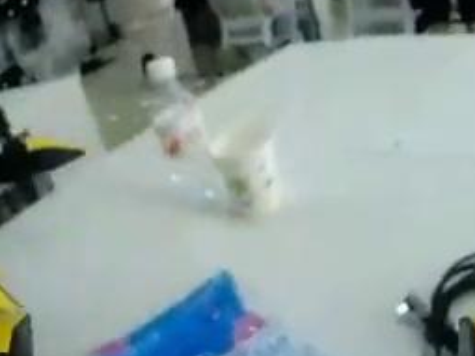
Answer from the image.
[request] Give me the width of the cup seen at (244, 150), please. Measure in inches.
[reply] about 2.4 in
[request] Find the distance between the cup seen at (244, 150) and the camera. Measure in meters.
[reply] about 0.403 m
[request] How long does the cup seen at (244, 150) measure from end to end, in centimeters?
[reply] about 9.6 cm
